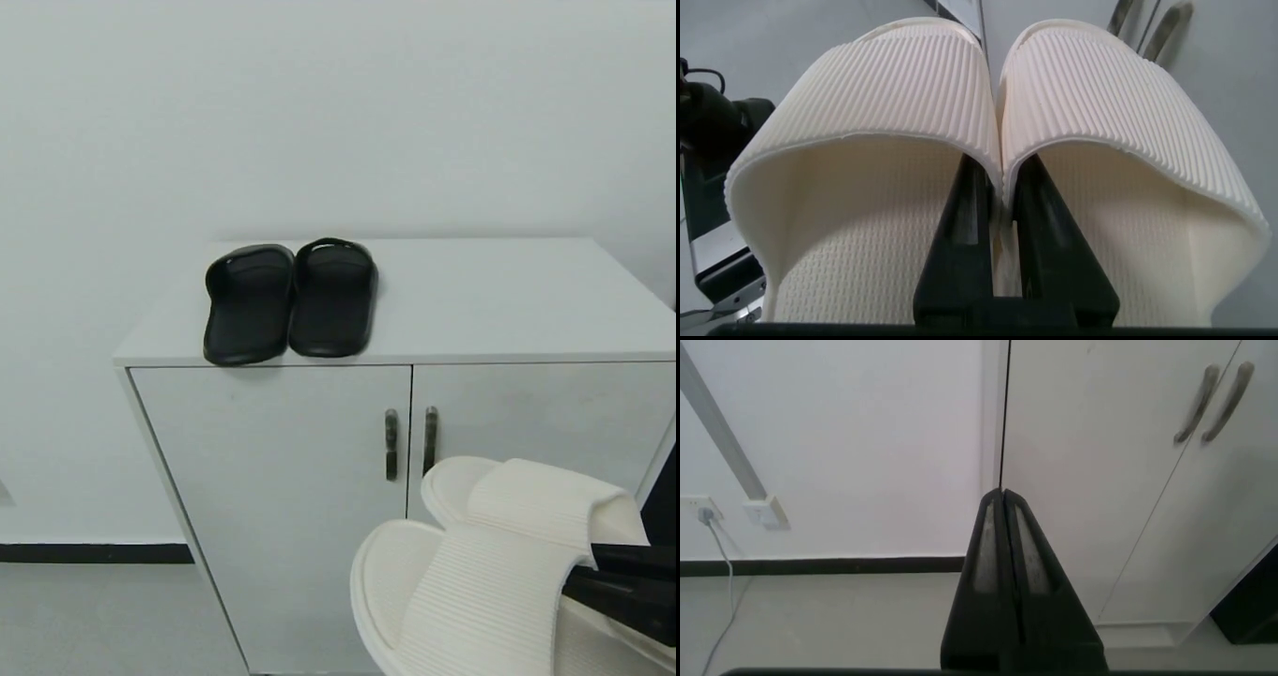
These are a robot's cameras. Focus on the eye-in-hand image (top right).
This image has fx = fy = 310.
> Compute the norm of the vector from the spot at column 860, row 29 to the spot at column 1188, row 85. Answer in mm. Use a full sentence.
The distance of the spot at column 860, row 29 from the spot at column 1188, row 85 is about 1516 millimeters.
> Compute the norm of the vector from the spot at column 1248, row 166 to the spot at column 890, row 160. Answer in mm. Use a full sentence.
The distance of the spot at column 1248, row 166 from the spot at column 890, row 160 is about 292 millimeters.
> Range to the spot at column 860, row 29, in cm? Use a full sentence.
The camera is separated from the spot at column 860, row 29 by 144.7 centimeters.
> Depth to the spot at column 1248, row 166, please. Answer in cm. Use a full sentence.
The camera is separated from the spot at column 1248, row 166 by 25.2 centimeters.
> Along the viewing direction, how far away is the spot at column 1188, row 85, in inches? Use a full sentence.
The distance from the camera to the spot at column 1188, row 85 is 10.2 inches.
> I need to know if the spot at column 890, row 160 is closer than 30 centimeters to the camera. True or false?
true
